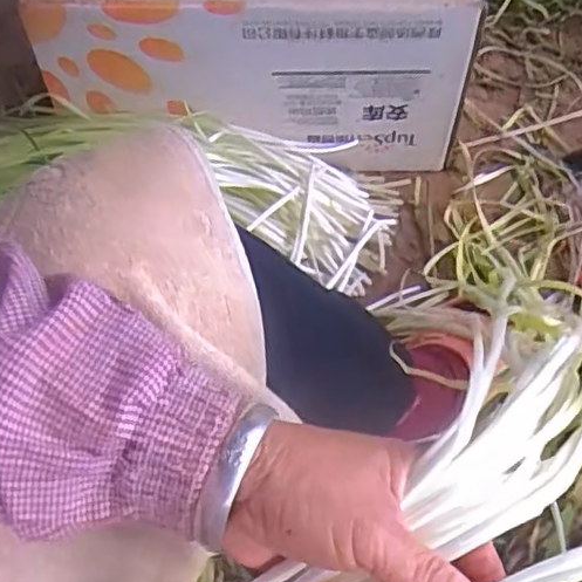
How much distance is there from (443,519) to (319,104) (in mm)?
533

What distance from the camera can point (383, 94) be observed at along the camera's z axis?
0.722 meters

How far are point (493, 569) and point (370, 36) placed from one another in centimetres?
51.8

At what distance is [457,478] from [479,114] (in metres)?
0.686

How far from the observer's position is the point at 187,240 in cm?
33.6

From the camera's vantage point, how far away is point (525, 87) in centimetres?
90.0

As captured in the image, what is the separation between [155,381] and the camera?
0.876 feet

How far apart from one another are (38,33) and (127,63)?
0.087 m

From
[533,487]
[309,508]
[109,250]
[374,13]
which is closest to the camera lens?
[309,508]

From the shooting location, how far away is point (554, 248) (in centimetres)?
74.9

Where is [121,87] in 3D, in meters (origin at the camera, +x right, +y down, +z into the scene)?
(-0.174, -0.209, 0.701)

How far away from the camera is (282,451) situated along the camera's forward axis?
26.6cm

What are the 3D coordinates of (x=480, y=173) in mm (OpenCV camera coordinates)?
(226, -140, 821)

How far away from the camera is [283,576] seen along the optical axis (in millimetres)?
278

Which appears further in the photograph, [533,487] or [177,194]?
[177,194]

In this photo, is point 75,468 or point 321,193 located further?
point 321,193

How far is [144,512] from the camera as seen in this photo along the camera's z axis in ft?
0.901

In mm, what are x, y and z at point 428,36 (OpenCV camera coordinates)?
(133, -247, 656)

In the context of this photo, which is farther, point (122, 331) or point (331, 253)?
point (331, 253)

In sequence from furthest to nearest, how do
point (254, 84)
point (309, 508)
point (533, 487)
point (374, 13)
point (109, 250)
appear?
point (254, 84) > point (374, 13) > point (109, 250) > point (533, 487) > point (309, 508)

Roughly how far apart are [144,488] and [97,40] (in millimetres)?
515

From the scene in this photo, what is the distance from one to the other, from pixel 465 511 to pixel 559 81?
77.8 centimetres

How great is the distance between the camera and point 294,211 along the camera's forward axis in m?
0.704
